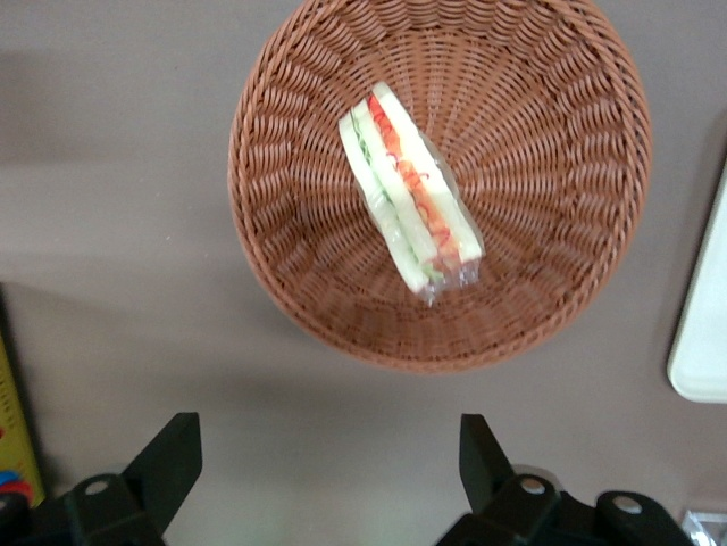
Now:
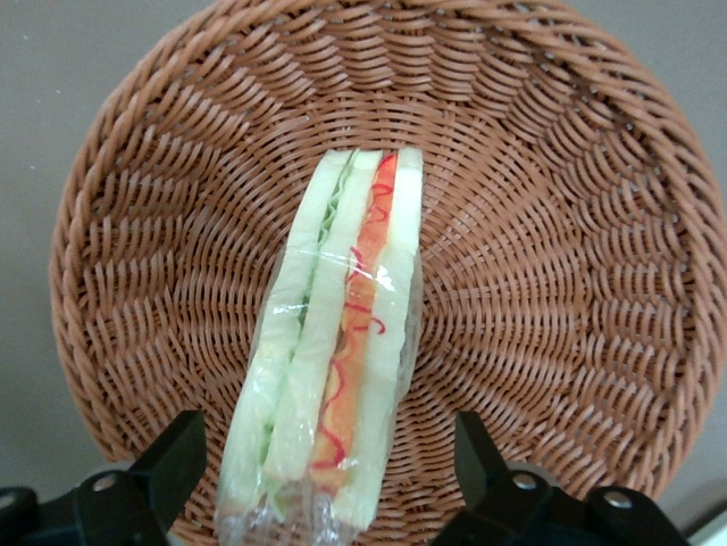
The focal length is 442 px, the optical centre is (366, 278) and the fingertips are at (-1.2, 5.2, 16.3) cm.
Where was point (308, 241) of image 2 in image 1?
[364, 169]
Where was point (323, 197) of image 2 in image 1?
[356, 144]
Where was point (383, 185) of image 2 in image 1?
[378, 114]
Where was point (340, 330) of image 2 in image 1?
[409, 191]
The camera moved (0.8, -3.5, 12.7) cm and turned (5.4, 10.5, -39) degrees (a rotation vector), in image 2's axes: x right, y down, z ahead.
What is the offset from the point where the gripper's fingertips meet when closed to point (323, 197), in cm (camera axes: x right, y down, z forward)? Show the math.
Match in image 1: (356, 144)
Lens distortion: small
With the camera's turn undone = (356, 144) rotated by (-5.4, -10.5, 39) degrees = (353, 182)
Parallax in x = 353 − 323 = 30 px
Pixels from centre = 353 − 366 = -13 px
Depth = (focal length × move right − pixels from centre × move ahead) ÷ parallax = (442 × 0.8 − (-13) × 12.7) ÷ 30 = (353.6 − (-165.1)) ÷ 30 = 518.7 ÷ 30 = 17.3 cm
Right of the camera = (x − centre x) × depth ÷ focal length = (323 − 366) × 17.3 ÷ 442 = -1.7 cm
Down from the camera = (y − centre y) × depth ÷ focal length = (197 − 278) × 17.3 ÷ 442 = -3.2 cm
Offset = (right, down, depth) − fingertips = (-1.7, -3.2, 17.3) − (-1.2, 5.2, 16.3) = (-0.5, -8.4, 1.0) cm
Would closing now pinch that exact spot? no
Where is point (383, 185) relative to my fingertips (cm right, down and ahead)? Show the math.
Match in image 1: (378, 114)
Lens distortion: small, but the parallax is too slight for a reliable depth
Depth by eye ≈ 17.4 cm
Right of the camera = (x − centre x) × depth ÷ focal length = (383 − 366) × 17.4 ÷ 442 = 0.7 cm
Down from the camera = (y − centre y) × depth ÷ focal length = (185 − 278) × 17.4 ÷ 442 = -3.7 cm
Offset = (right, down, depth) − fingertips = (0.7, -3.7, 17.4) − (-1.2, 5.2, 16.3) = (1.9, -8.9, 1.1) cm
Would closing now pinch that exact spot? no
